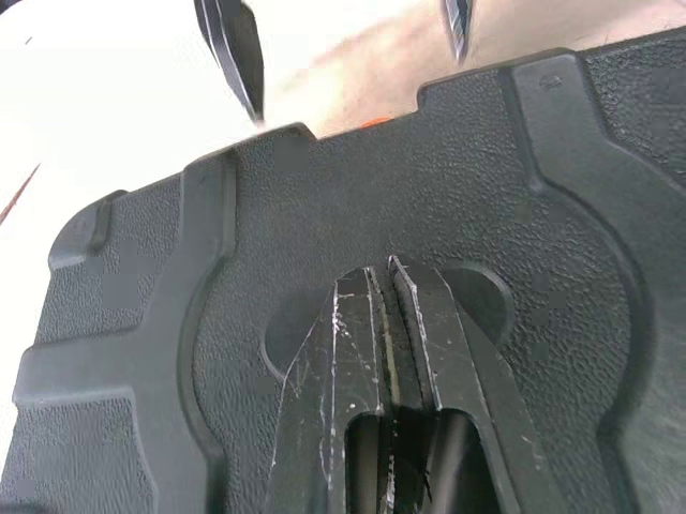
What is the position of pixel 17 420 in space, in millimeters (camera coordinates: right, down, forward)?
(-115, 57, 146)

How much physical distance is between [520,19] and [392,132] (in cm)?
8.5

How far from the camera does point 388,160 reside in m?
0.135

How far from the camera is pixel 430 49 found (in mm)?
175

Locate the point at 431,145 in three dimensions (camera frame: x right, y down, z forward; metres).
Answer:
(0.027, -0.036, 0.131)

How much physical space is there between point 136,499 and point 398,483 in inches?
3.59

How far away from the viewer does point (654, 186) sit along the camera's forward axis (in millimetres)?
104

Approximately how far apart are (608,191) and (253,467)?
117 mm

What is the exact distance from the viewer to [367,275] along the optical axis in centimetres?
9.1

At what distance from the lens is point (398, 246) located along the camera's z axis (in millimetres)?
122

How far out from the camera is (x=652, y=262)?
9.7cm

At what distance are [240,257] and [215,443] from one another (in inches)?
2.25

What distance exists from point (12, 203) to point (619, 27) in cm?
30.0

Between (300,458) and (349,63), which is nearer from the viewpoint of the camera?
(300,458)

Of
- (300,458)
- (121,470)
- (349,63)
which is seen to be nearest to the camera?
(300,458)

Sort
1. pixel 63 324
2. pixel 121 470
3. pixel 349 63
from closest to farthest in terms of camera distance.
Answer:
pixel 121 470
pixel 63 324
pixel 349 63

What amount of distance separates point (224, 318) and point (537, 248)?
9.3 cm

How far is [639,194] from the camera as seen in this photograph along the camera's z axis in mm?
104

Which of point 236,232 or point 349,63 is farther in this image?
point 349,63

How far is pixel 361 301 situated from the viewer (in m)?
0.075

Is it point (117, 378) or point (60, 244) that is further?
point (60, 244)

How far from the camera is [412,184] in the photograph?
129 millimetres

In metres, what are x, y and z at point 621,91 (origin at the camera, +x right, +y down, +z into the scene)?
(0.078, -0.048, 0.118)
